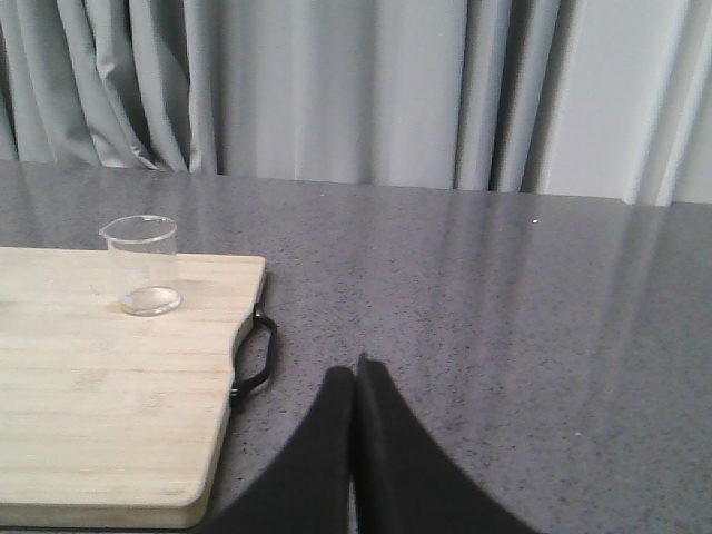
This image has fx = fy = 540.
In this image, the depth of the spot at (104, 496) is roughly 0.250 m.
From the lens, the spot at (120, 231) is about 0.394 m away.
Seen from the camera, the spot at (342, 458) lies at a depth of 0.078 m.
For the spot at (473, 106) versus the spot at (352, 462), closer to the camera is the spot at (352, 462).
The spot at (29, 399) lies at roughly 0.307 m from the camera.
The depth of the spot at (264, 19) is 0.738 m.
